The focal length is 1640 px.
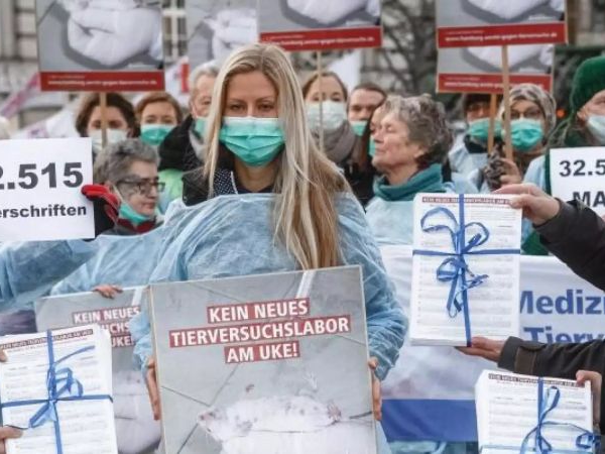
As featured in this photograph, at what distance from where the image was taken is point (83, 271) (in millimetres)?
7253

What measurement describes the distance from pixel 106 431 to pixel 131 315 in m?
2.57

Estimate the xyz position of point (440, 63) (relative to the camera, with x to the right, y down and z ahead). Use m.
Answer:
(0.91, -1.08, 10.92)

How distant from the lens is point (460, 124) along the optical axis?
25015 mm

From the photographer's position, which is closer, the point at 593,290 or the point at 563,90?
the point at 593,290

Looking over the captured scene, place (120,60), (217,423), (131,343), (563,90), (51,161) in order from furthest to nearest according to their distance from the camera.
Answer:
(563,90)
(120,60)
(131,343)
(51,161)
(217,423)

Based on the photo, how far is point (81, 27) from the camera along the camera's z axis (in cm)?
896

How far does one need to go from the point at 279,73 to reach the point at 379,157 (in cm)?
249

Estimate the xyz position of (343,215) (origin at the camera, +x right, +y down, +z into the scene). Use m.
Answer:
(0.12, -0.03, 4.65)

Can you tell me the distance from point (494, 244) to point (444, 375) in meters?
2.61

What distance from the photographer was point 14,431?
4.29 m

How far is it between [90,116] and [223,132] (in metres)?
5.67

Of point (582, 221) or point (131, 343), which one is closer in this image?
point (582, 221)

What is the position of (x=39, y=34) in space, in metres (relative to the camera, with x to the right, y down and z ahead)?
(-1.45, -1.06, 9.07)

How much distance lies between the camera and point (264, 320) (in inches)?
166

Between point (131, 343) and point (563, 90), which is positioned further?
point (563, 90)

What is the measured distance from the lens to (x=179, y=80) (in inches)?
764

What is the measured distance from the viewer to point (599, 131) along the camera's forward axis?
27.4 feet

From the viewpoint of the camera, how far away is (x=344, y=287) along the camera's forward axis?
4232 millimetres

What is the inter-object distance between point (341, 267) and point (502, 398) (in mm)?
601

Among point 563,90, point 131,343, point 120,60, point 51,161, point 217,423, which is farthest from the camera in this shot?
point 563,90

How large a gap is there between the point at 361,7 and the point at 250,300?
16.8 ft

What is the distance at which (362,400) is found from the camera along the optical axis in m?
4.21
